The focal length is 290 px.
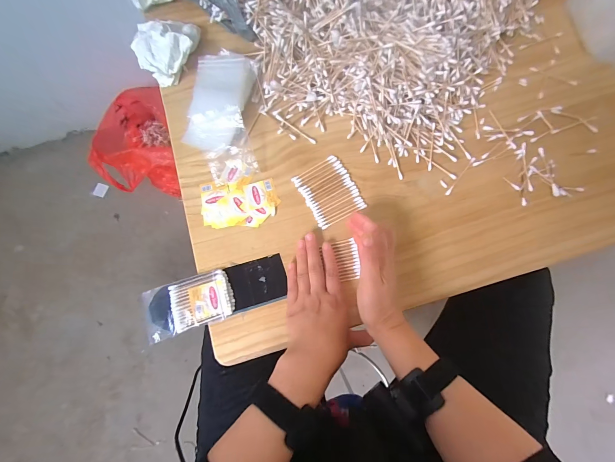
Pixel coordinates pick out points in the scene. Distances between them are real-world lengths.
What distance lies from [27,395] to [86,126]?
2.936 ft

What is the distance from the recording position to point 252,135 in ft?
1.422

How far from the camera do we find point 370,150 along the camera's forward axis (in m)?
0.420

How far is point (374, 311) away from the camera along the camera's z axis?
11.81 inches

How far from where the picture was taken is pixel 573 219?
0.404 m

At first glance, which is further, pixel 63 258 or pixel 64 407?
pixel 63 258

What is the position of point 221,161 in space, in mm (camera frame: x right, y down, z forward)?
(-122, -98, 412)

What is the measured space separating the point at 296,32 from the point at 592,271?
115.1 centimetres

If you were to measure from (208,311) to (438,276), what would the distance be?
0.986ft

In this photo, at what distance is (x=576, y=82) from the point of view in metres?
0.453

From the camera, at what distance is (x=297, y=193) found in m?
0.408

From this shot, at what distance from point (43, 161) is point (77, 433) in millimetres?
893

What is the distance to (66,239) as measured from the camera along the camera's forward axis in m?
0.987

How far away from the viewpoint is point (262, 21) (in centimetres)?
42.7

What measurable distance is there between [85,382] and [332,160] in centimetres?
99.0

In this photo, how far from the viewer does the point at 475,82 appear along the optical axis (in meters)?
0.416

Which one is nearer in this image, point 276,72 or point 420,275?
point 420,275

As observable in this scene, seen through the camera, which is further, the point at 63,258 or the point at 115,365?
the point at 63,258

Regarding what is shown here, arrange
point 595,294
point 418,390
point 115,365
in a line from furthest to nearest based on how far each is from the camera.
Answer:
1. point 595,294
2. point 115,365
3. point 418,390

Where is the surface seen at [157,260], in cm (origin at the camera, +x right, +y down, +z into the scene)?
(-50.9, 9.8, 98.0)

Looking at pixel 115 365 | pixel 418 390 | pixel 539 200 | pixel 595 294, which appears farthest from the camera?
pixel 595 294

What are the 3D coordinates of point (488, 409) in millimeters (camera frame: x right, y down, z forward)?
(161, 158, 257)

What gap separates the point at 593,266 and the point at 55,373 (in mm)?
1685
